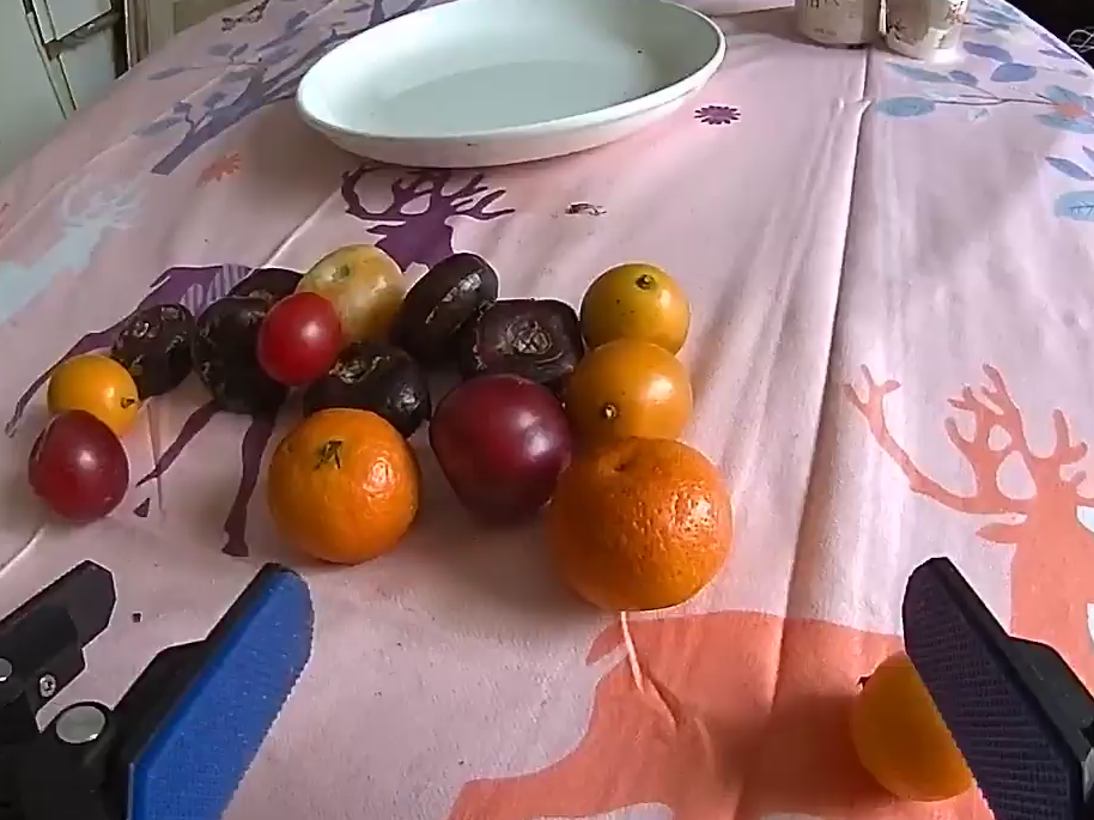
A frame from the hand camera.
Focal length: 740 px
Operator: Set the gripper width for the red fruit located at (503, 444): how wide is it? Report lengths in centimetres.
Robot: 3.7 centimetres
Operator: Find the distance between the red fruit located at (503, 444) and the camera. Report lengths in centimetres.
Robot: 19.6 centimetres
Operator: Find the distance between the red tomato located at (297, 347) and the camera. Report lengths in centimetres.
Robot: 22.7 centimetres
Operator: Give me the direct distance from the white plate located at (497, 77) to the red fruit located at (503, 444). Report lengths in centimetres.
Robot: 33.4 centimetres
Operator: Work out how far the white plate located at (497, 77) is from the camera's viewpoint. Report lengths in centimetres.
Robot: 45.3 centimetres
